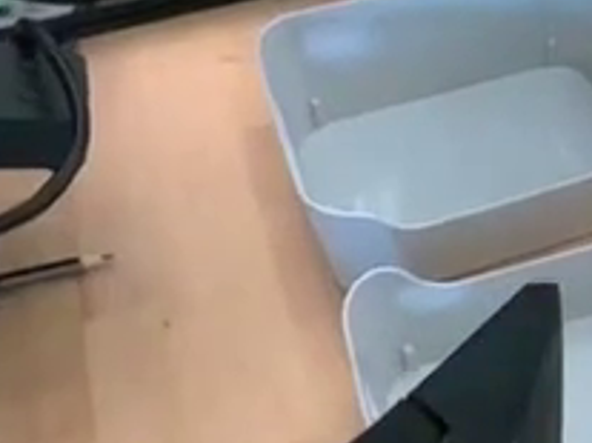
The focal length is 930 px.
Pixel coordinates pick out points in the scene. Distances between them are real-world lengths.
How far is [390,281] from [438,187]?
12.9 cm

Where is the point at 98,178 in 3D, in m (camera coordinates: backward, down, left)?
(-0.545, -0.024, 0.102)

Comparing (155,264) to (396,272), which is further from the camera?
(155,264)

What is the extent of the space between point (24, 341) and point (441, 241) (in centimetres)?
20.5

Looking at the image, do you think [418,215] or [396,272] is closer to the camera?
[396,272]

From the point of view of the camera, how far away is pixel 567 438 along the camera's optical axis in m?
0.40

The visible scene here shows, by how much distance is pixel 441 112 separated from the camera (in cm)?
53.0

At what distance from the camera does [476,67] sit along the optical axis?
0.53 meters

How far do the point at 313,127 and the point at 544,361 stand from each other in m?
0.46

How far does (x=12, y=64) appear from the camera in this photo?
431mm

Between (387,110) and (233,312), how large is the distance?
5.81 inches

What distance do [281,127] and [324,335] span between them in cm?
10.2

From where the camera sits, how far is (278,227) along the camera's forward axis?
19.85 inches

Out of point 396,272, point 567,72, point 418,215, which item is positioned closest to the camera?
point 396,272

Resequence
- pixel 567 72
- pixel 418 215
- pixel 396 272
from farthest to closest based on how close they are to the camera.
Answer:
pixel 567 72, pixel 418 215, pixel 396 272

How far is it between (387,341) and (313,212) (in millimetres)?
65

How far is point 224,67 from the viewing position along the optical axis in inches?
23.06

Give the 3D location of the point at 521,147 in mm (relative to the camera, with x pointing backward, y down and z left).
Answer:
(-505, -41, -125)

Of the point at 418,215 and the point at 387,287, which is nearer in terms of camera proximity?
the point at 387,287

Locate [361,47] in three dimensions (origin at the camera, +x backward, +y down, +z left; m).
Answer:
(-0.499, -0.093, -0.036)

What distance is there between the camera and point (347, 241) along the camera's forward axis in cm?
41.9

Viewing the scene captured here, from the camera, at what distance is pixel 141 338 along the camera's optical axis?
18.79 inches

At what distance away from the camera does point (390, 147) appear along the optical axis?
521 mm
